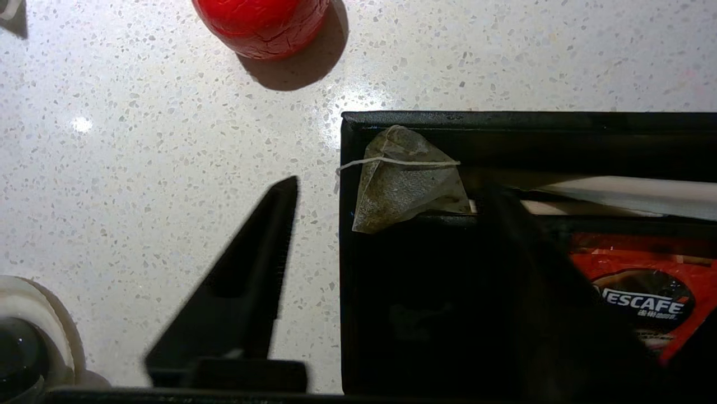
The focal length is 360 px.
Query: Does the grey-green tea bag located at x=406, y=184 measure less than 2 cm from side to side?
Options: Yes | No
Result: No
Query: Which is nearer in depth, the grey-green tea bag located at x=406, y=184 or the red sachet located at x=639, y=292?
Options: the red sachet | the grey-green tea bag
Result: the grey-green tea bag
